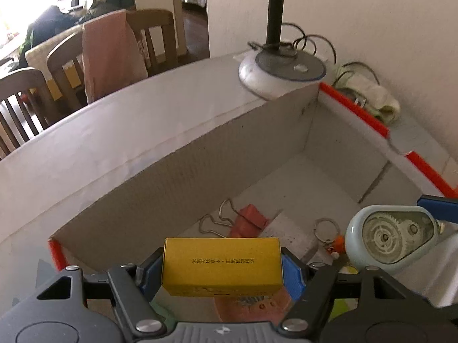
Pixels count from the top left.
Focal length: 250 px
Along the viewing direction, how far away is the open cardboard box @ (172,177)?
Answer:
Approximately 186 mm
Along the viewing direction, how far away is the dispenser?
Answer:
Approximately 133 mm
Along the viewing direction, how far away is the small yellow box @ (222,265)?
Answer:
Approximately 123 mm
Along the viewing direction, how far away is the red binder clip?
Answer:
Approximately 232 mm
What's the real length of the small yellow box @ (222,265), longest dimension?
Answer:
Approximately 62 mm
